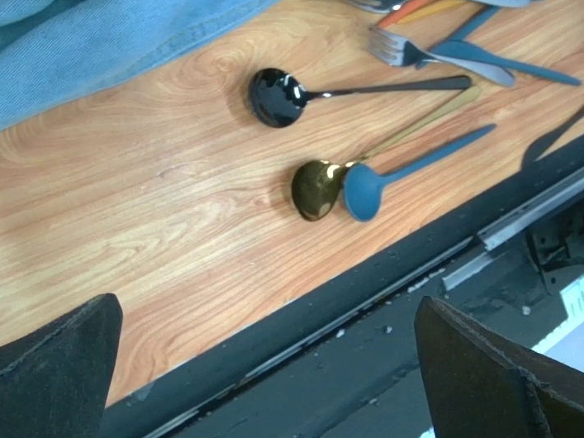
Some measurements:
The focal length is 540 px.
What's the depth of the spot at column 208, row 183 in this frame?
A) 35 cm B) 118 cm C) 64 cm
A
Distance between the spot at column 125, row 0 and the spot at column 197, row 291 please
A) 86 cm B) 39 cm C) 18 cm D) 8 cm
C
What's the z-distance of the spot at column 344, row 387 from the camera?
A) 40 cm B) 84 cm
A
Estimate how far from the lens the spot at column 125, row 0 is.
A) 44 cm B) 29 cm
B
